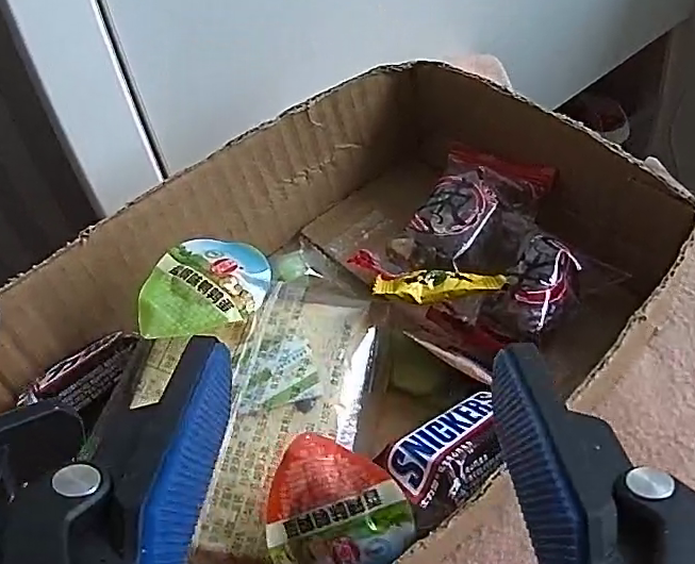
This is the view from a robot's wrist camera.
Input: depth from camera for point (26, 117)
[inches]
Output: Roughly 15.7 inches
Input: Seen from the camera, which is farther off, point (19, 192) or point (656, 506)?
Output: Point (19, 192)
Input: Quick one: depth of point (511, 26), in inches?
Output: Roughly 18.1 inches
